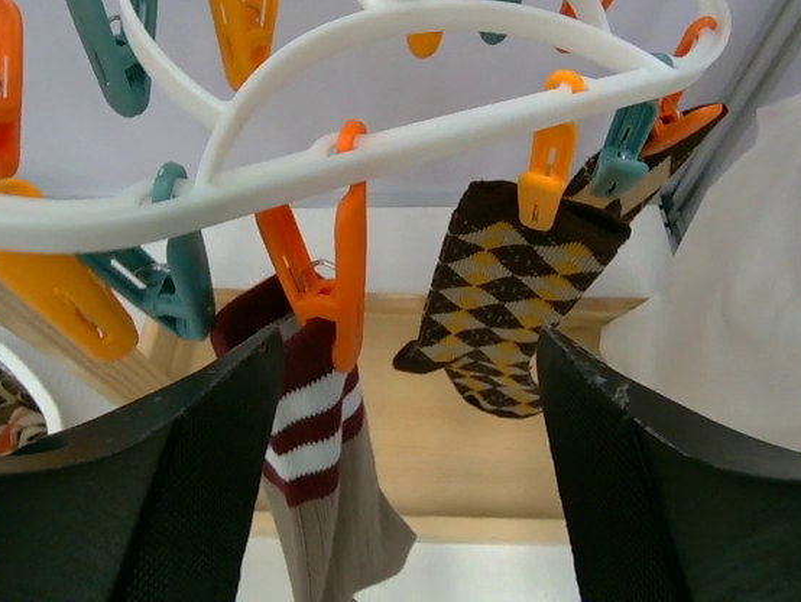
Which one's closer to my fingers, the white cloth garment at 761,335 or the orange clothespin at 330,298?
The orange clothespin

